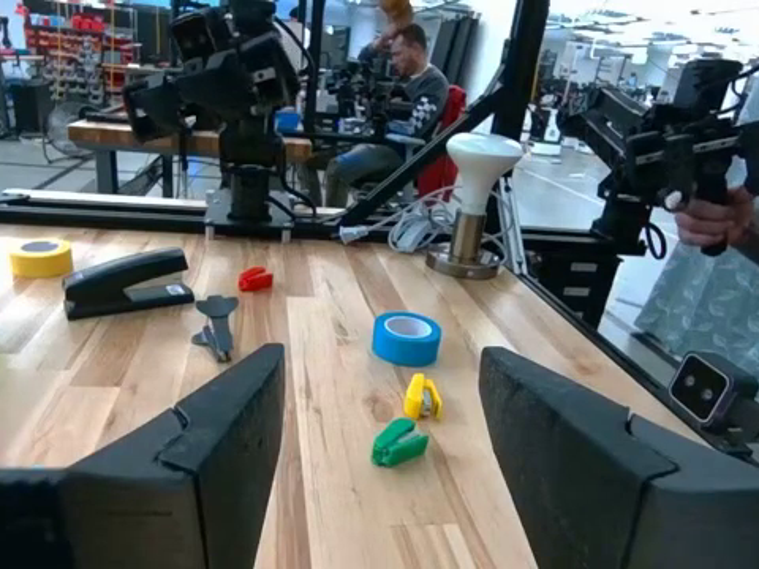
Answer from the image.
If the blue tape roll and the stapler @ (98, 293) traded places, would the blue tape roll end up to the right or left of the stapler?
left

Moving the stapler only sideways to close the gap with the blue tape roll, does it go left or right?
right

